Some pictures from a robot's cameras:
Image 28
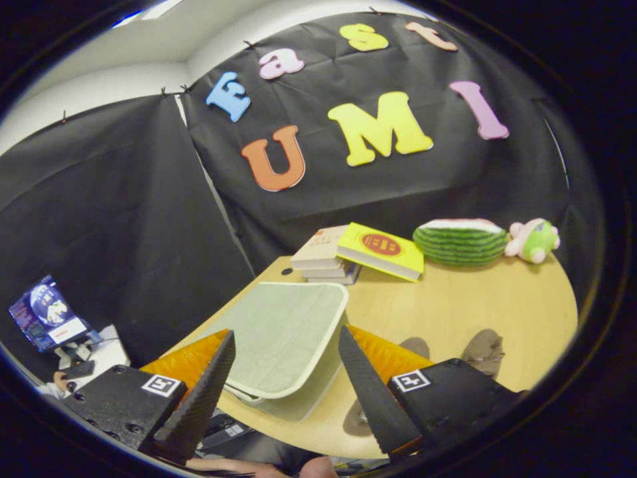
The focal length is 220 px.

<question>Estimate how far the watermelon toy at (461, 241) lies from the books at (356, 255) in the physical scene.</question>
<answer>31.5 cm</answer>
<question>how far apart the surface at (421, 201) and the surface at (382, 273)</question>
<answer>40.9 cm</answer>
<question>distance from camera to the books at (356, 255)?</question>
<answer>61.5 cm</answer>
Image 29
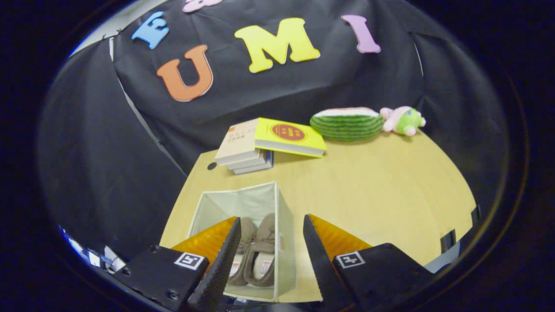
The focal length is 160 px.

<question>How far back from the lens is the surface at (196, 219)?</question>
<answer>29.8 cm</answer>
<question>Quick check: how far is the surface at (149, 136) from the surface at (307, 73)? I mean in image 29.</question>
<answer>107.3 cm</answer>
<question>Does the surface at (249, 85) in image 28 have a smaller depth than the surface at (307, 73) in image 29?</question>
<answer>Nope</answer>
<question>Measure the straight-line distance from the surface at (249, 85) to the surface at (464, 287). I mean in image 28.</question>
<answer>134.0 cm</answer>
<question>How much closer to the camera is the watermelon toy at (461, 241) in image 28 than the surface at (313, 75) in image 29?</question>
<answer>21.0 cm</answer>
